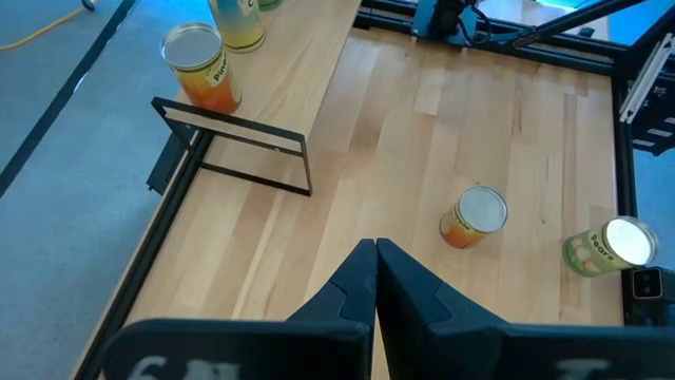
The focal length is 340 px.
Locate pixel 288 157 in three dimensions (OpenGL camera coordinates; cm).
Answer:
(-9.2, 6.3, -60.4)

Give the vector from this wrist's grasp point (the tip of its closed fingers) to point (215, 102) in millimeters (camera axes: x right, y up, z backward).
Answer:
(-168, 134, -321)

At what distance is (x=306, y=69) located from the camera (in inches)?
19.51

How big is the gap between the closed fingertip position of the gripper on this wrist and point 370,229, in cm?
44.9

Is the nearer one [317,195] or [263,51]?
[263,51]

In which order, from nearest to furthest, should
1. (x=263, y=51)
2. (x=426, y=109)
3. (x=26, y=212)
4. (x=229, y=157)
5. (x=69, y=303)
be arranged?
1. (x=263, y=51)
2. (x=229, y=157)
3. (x=426, y=109)
4. (x=69, y=303)
5. (x=26, y=212)

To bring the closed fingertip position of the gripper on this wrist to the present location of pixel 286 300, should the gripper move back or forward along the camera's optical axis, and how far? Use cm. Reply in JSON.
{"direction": "forward", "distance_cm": 40.0}

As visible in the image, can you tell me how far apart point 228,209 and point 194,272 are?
4.37 inches

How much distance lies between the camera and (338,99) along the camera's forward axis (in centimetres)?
65.4

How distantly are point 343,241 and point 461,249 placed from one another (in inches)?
7.45

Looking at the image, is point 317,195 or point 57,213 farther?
point 57,213

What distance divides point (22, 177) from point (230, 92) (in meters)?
1.641

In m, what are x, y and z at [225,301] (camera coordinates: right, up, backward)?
(-0.172, -0.160, -0.507)

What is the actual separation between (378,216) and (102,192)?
1421 mm

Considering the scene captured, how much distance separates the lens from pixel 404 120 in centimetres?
63.8

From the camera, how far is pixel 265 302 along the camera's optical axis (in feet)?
1.669

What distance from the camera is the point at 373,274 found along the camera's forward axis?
78 millimetres

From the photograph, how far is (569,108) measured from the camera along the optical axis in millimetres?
658

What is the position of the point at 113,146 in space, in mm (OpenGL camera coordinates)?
(-1049, 219, -1563)

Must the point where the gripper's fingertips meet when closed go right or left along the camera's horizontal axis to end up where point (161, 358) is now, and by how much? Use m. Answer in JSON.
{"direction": "left", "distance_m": 0.029}

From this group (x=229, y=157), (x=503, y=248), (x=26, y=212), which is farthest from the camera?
(x=26, y=212)

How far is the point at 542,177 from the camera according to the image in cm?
59.7

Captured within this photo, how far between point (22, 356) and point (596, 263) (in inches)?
68.41

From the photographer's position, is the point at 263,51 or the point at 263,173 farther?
the point at 263,173

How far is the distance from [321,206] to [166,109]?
0.877 feet

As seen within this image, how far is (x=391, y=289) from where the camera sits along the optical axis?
82mm

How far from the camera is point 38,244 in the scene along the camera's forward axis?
1373mm
